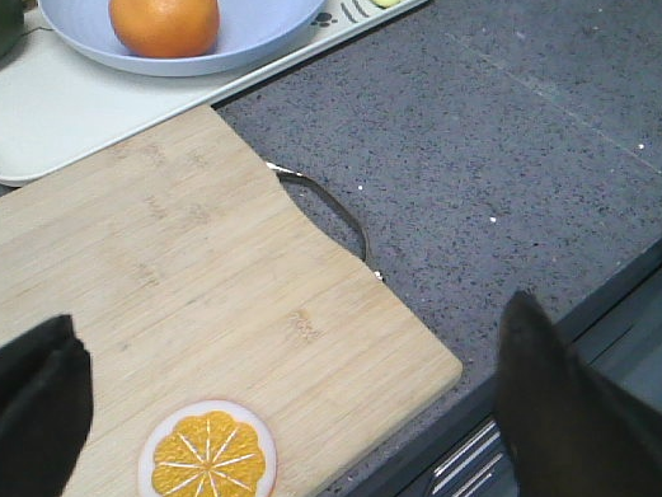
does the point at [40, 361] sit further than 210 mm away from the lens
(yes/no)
no
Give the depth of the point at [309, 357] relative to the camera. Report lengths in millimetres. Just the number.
299
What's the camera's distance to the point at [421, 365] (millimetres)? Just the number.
297
